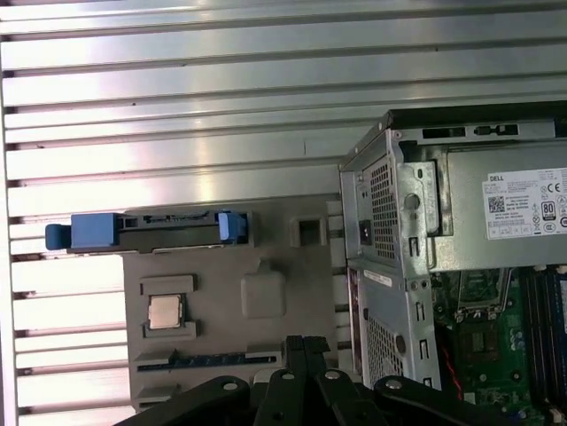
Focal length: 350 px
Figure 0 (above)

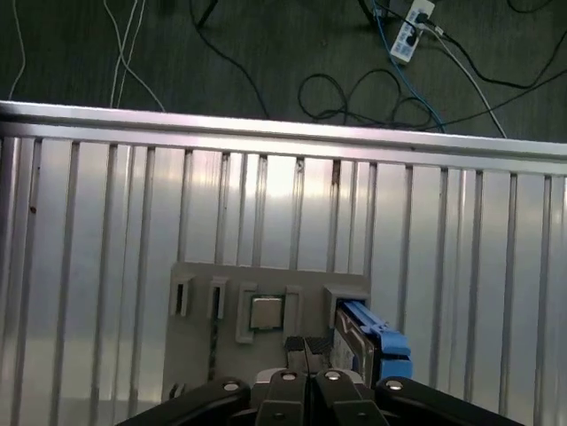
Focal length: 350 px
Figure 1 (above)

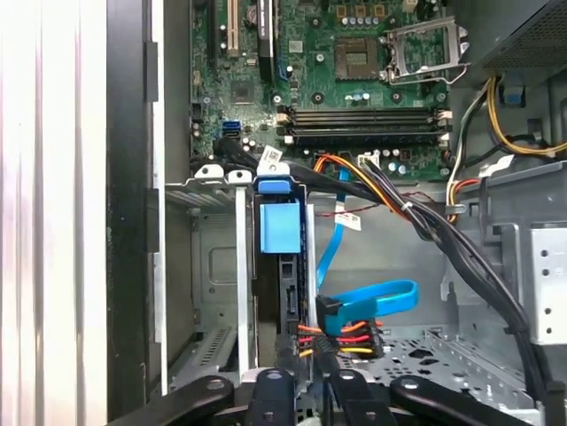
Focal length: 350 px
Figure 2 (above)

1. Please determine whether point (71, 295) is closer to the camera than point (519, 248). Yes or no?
No.
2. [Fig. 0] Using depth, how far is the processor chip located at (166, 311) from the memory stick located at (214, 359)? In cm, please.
6.9 centimetres.
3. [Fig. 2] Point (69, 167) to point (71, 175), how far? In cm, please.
0.9 centimetres.
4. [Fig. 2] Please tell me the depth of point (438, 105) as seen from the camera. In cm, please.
33.4 centimetres.
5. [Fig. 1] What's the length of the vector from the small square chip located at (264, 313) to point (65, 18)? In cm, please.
138.9 centimetres.
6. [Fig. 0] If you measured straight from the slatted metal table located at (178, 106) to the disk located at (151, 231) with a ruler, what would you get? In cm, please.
20.9 centimetres.
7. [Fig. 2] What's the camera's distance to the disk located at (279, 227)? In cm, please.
18.6 centimetres.
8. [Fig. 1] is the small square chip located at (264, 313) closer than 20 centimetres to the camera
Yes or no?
No.
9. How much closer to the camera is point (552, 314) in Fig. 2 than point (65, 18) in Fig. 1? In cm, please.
104.0 centimetres.
